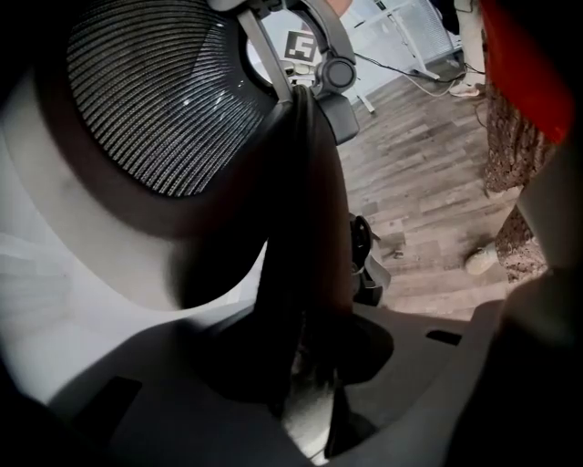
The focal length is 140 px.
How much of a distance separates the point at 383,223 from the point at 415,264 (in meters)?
0.371

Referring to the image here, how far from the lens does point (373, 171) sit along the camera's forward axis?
1079 mm

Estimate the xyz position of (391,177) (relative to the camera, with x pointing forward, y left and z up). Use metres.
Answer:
(0.938, -0.821, 0.452)

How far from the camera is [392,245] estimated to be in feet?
2.664

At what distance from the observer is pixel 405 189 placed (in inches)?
32.39

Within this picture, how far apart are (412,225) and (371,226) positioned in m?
0.299

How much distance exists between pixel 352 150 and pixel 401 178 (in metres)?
0.706

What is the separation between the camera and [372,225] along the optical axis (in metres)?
0.971

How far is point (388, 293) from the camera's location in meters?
0.734

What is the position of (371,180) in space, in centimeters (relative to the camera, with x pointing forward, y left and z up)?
(108.0, -71.3, 46.7)

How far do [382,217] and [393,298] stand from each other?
578mm

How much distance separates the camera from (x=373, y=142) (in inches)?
45.29

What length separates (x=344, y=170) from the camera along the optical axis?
4.455 ft

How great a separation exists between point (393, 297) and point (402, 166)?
3.281 ft

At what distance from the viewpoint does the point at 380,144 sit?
1.085 meters

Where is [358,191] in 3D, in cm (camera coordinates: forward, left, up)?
(115.4, -61.4, 37.0)

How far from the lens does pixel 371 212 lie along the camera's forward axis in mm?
1008
